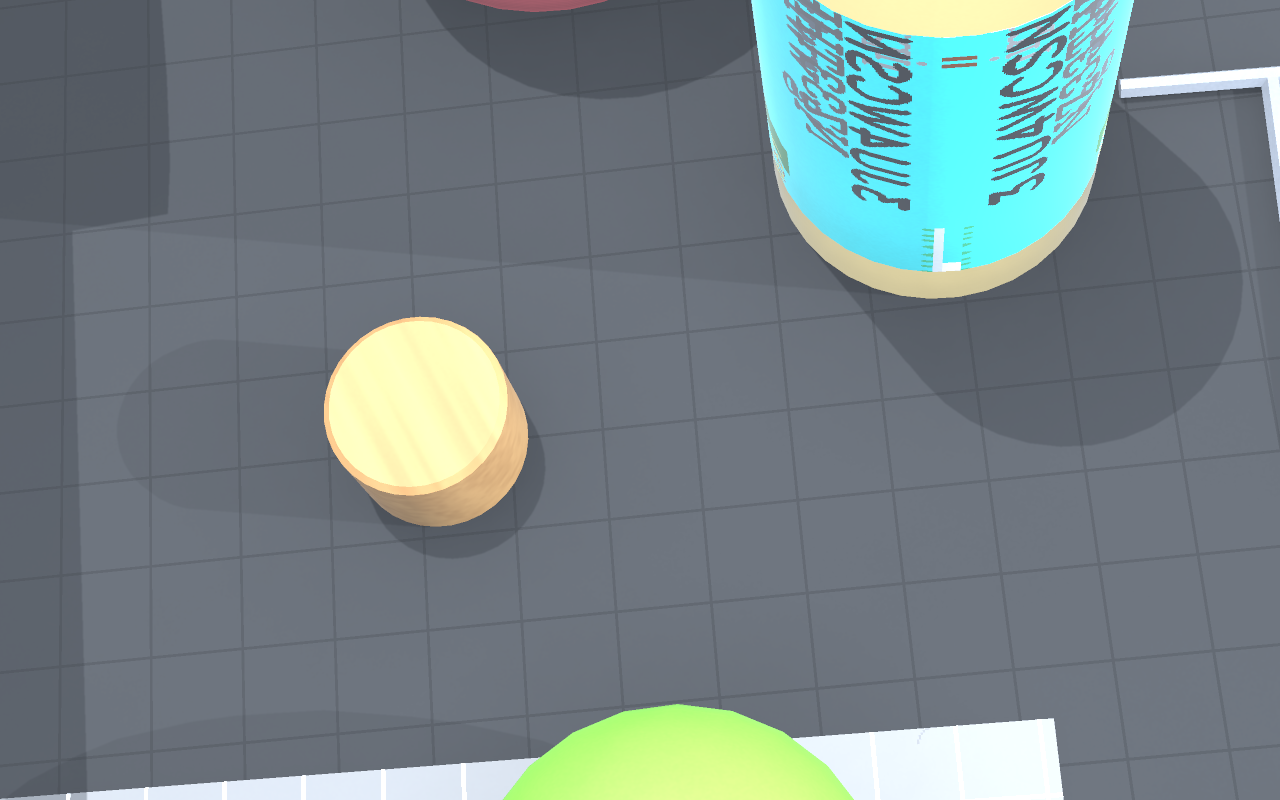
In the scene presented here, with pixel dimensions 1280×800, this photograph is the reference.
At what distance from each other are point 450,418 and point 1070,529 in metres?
0.119

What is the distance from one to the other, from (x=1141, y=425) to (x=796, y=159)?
0.281 ft

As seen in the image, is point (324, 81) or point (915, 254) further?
point (324, 81)

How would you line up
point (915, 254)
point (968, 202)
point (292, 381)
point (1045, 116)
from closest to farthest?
1. point (1045, 116)
2. point (968, 202)
3. point (915, 254)
4. point (292, 381)

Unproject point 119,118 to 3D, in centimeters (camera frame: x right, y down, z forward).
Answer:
(-11.1, -6.0, 45.7)

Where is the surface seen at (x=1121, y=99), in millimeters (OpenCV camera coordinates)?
(97, -61, 433)

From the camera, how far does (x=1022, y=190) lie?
38.0cm

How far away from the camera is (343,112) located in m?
0.452

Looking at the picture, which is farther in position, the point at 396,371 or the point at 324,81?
the point at 324,81

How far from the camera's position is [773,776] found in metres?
0.344

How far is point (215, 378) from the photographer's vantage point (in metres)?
0.437

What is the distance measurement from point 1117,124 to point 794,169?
0.075 metres

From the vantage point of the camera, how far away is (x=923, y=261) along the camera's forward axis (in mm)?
405

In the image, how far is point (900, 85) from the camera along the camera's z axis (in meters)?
0.335

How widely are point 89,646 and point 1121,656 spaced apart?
0.200 m

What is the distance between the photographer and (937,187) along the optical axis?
1.218 feet

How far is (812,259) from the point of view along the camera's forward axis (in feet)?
1.410
